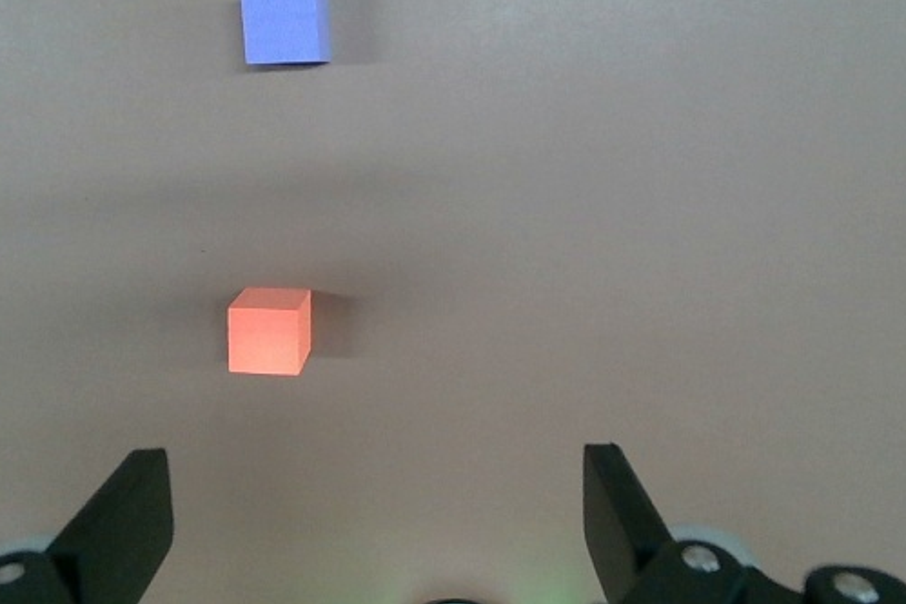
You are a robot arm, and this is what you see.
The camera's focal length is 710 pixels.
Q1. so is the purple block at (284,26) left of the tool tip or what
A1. yep

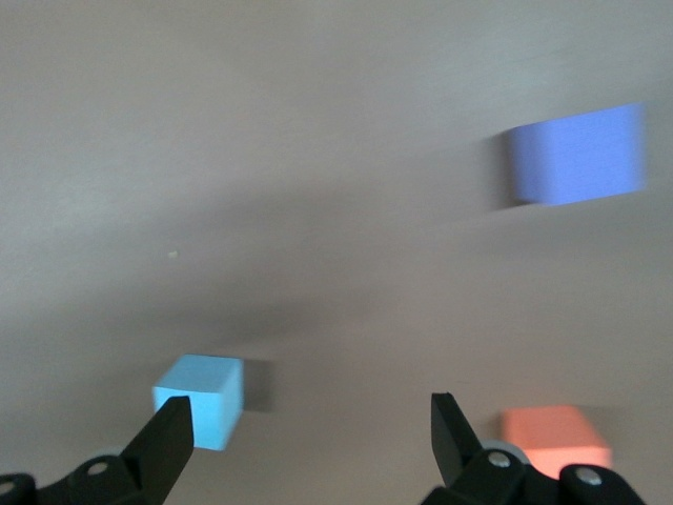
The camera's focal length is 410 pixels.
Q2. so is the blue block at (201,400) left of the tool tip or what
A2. yep

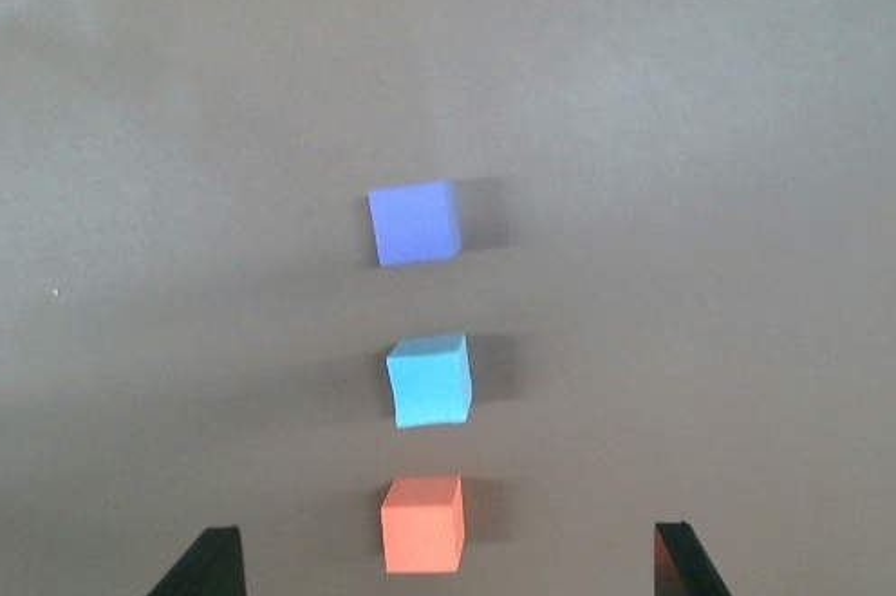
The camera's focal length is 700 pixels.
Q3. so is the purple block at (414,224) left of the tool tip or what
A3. yep

